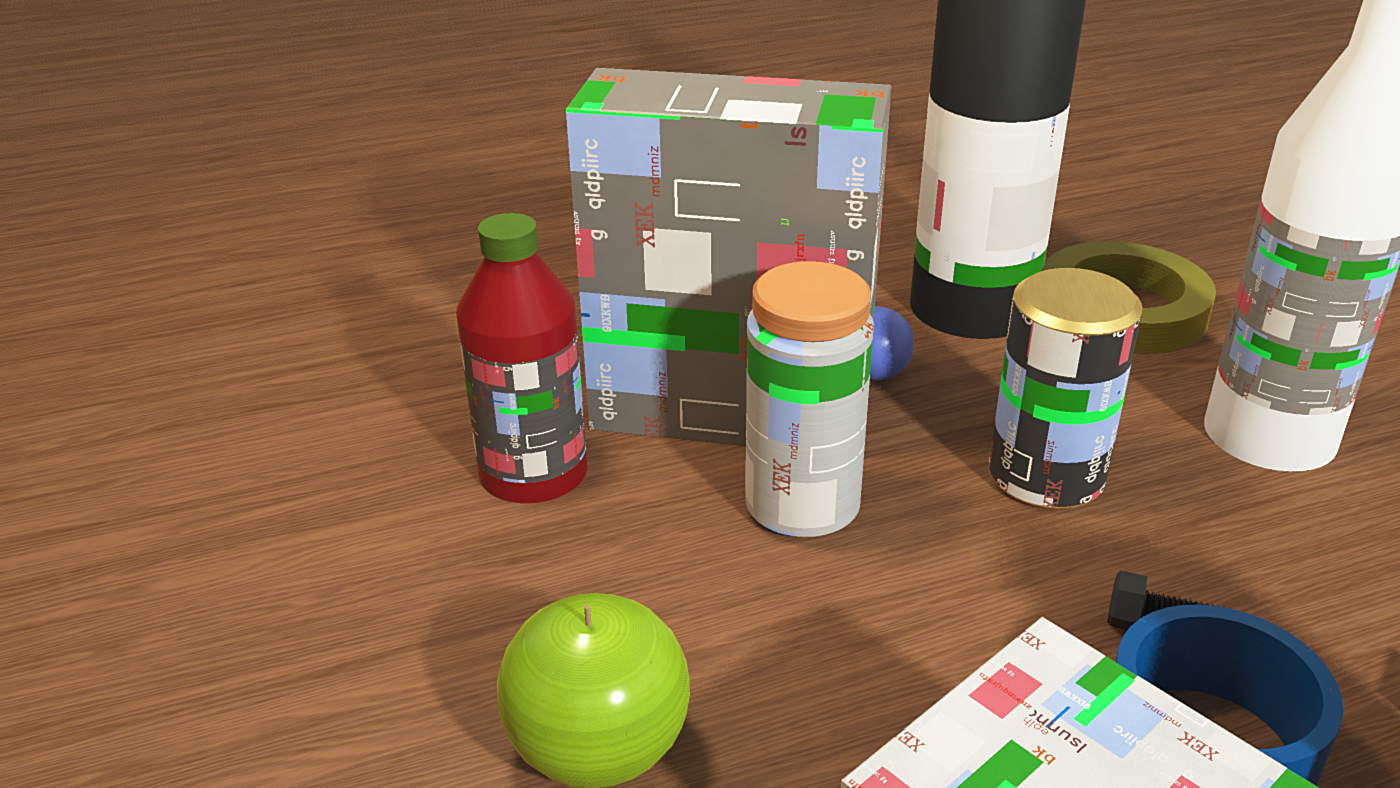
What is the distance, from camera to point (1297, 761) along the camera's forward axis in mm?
514

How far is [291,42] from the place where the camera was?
1.384 metres

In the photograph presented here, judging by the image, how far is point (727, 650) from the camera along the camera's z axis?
633 millimetres

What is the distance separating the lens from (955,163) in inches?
31.89

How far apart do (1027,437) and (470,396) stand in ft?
1.002

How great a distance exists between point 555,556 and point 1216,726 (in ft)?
1.150

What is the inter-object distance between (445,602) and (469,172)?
0.535 m

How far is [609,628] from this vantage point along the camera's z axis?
1.767 feet

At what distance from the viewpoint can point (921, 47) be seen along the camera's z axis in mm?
1348

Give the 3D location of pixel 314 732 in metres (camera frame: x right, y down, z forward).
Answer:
(-0.178, 0.156, 0.593)

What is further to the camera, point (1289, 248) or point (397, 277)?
point (397, 277)

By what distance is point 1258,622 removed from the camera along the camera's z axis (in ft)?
1.894

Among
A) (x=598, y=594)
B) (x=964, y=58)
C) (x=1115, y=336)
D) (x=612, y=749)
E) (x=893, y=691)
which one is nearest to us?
(x=612, y=749)

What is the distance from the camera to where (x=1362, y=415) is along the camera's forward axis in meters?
0.791

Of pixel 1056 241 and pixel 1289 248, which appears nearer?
pixel 1289 248

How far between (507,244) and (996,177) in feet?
1.068

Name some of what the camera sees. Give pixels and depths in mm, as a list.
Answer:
- box (708, 228): 694 mm
- can (1063, 386): 670 mm

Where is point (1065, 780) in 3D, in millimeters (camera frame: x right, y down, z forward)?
(127, 134, 445)
